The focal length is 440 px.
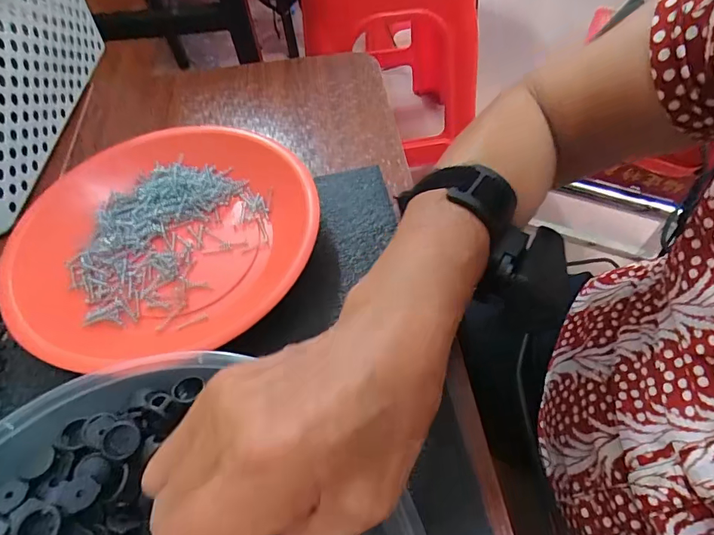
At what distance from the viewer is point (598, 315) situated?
0.319m

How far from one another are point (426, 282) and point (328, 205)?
0.164 m

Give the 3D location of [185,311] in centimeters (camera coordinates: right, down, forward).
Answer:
(-10.7, 2.8, 28.4)

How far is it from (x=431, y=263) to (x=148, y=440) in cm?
15.5

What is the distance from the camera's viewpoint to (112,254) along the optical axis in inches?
12.09

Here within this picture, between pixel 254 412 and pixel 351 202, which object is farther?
pixel 351 202

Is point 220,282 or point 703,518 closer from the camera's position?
point 703,518

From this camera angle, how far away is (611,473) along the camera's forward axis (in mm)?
255

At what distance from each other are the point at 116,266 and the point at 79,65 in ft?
0.825

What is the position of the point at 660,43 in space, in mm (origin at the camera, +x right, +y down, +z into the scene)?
(143, -106, 197)

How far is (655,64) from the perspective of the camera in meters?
0.200

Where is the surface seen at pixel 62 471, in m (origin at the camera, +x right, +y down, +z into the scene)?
(-0.140, 0.097, 0.219)

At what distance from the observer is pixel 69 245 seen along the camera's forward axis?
1.012 ft

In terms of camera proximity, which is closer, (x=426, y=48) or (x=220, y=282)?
(x=220, y=282)

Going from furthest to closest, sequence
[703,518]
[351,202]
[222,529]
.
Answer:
[351,202]
[703,518]
[222,529]

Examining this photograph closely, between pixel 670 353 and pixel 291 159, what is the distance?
0.896 feet

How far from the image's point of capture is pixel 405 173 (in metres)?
0.362

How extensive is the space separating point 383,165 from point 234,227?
0.131m

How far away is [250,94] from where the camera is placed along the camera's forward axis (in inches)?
16.44

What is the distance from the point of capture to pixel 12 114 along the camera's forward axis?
1.126 ft

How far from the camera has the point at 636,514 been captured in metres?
0.238

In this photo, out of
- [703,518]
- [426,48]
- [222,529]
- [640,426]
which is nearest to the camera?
[222,529]
